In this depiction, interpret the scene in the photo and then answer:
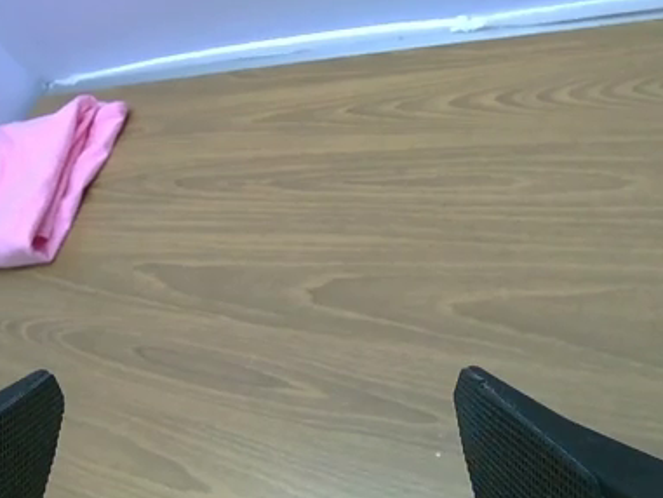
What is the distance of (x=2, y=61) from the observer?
35.43 inches

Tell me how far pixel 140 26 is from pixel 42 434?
0.710 meters

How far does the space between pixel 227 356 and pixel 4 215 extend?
0.352m

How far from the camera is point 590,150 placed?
446 millimetres

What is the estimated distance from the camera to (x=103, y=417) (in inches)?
19.97

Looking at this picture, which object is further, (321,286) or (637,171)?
(321,286)

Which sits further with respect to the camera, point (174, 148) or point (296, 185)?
point (174, 148)

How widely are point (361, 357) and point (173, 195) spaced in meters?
0.279

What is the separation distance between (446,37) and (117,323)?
14.15 inches

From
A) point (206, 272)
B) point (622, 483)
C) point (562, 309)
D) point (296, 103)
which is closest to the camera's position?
point (622, 483)

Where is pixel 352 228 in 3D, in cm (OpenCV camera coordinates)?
(1.4, -1.4, 50.1)

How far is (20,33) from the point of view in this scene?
86.4 centimetres

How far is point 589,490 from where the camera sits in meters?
0.085

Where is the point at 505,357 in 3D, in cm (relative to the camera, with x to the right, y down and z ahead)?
(9.8, 6.2, 39.1)

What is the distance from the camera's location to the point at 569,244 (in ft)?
1.358

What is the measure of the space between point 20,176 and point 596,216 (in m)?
0.578

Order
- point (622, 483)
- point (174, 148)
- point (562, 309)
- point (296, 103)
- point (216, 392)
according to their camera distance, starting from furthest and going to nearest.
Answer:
1. point (174, 148)
2. point (296, 103)
3. point (216, 392)
4. point (562, 309)
5. point (622, 483)

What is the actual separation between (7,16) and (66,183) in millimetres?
298

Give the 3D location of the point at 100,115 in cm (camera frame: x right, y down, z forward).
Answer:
(-25.5, -14.6, 74.4)

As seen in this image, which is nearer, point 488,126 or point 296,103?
point 488,126

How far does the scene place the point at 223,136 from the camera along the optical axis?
0.640m

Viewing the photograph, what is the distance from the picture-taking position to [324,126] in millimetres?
580

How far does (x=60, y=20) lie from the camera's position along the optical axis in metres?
0.806
